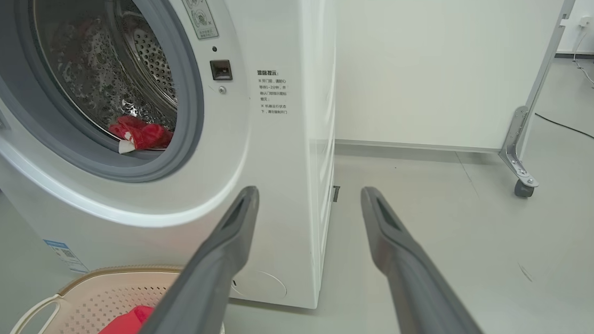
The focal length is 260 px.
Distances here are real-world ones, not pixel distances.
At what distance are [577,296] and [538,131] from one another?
873mm

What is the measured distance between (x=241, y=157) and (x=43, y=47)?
0.364 m

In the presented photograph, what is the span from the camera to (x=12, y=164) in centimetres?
39.0

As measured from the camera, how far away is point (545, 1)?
60.1 centimetres

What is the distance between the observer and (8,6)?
308mm

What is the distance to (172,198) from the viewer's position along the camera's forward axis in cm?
39.3

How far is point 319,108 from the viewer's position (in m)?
0.330

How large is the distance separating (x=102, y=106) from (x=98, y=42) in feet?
0.584

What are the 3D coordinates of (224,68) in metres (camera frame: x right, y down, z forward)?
(-0.074, -0.101, 0.270)

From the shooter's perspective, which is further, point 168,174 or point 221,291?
point 168,174

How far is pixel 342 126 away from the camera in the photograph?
2.973 feet

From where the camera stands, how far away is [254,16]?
22.3cm

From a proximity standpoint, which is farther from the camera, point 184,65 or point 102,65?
point 102,65

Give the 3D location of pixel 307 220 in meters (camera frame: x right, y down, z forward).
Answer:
(0.013, 0.070, 0.348)

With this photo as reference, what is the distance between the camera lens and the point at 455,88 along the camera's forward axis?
76.4 cm

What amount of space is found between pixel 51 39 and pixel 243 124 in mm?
382

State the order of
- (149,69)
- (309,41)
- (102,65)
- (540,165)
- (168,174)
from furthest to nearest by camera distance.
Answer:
(540,165)
(149,69)
(102,65)
(168,174)
(309,41)

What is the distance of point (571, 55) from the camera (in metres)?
2.111

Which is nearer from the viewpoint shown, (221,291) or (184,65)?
(221,291)

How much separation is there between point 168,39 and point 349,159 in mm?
775

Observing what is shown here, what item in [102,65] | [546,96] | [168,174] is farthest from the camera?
[546,96]

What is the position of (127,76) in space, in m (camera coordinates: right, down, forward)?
(-0.412, -0.221, 0.631)

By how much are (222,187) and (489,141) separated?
875mm
